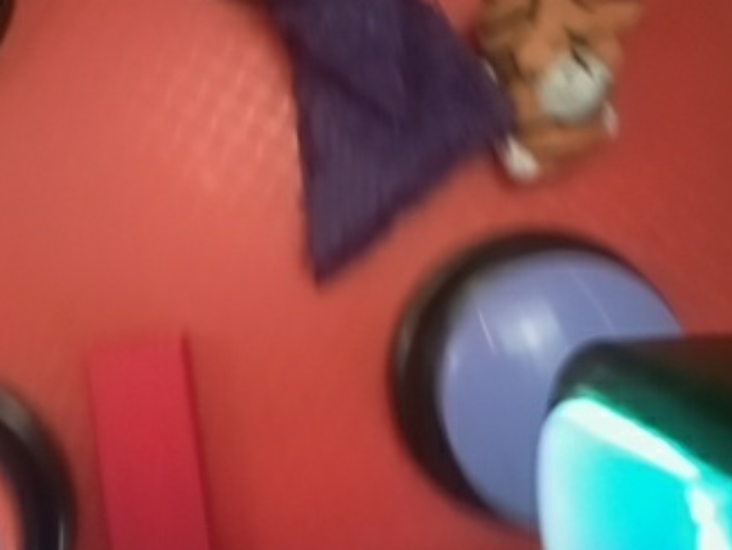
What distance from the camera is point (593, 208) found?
0.26 meters

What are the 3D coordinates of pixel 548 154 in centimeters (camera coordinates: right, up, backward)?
(5.9, 3.9, -24.5)

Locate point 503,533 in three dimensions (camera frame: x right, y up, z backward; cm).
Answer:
(4.5, -8.5, -25.7)

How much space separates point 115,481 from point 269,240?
9.0cm

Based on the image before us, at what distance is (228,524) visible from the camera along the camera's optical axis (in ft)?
0.81

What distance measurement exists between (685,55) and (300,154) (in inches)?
5.65

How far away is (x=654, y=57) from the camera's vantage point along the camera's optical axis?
26.7 centimetres

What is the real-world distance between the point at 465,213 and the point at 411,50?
0.194 feet

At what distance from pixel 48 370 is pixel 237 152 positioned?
97 millimetres

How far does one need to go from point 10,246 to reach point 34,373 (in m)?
0.04

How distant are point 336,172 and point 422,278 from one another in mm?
46

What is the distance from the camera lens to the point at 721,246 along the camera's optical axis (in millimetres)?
269

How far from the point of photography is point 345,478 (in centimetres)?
25.1

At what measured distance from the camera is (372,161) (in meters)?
0.24

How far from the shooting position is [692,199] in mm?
268

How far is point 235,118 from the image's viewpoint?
24.8 centimetres

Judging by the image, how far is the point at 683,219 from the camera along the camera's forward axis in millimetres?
268

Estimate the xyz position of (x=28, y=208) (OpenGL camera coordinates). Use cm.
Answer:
(-11.4, 2.1, -23.9)
